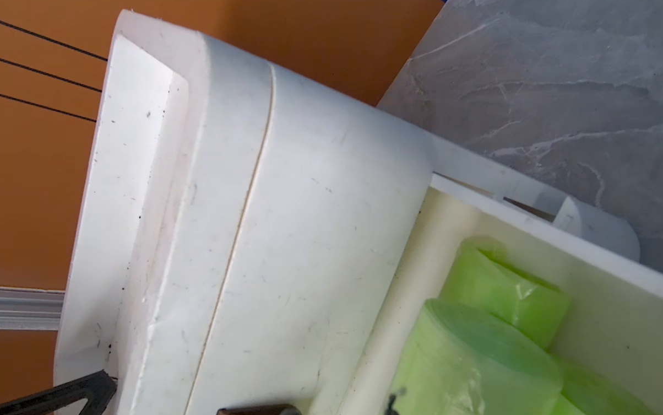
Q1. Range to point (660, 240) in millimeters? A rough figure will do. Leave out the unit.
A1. 210

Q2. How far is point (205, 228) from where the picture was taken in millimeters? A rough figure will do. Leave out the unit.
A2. 121

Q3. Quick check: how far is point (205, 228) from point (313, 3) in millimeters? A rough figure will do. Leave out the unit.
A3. 336

